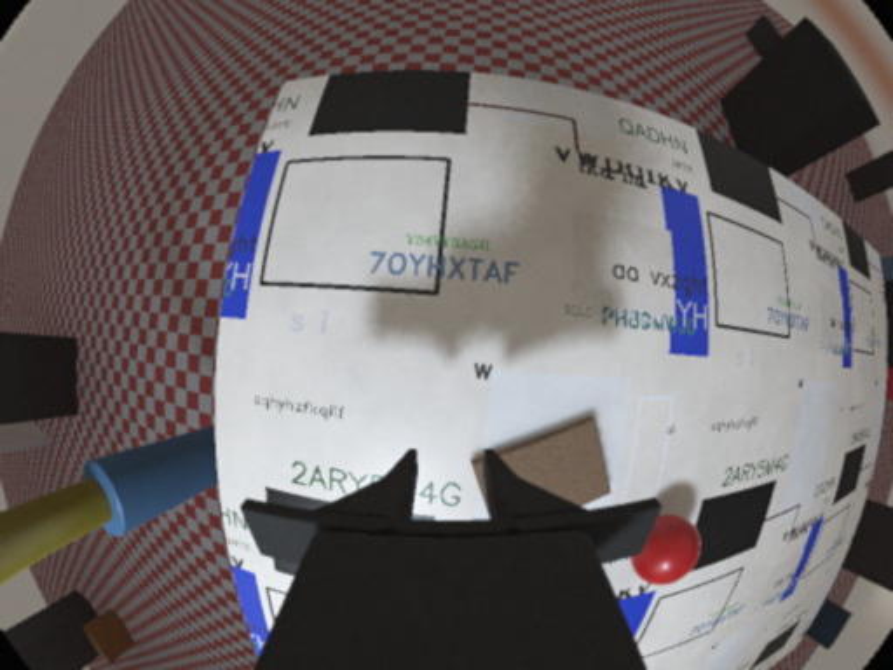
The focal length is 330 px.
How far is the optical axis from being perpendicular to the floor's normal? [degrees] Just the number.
87

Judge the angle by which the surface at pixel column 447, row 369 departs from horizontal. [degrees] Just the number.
0

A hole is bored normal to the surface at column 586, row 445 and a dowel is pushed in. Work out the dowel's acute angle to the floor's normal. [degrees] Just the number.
0

